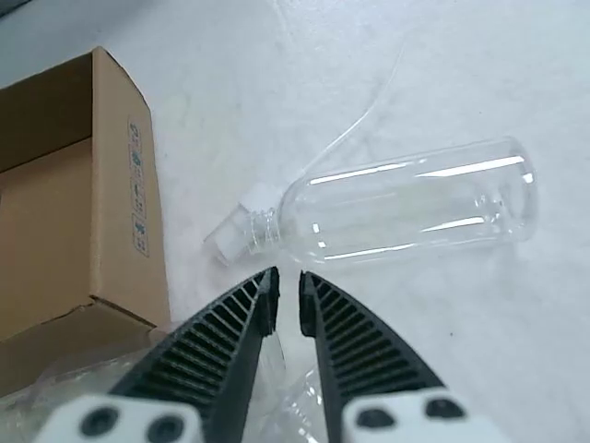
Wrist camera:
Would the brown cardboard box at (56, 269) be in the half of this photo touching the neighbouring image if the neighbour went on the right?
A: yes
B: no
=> B: no
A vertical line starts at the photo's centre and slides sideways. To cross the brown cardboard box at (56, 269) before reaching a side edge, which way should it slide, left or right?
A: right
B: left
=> B: left
